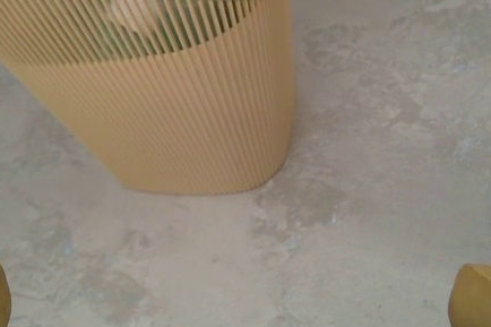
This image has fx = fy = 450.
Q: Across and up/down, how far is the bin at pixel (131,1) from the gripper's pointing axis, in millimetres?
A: Shift 56 mm left and 21 mm up.
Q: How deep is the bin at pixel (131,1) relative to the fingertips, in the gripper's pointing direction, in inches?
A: 7.2 in or so.
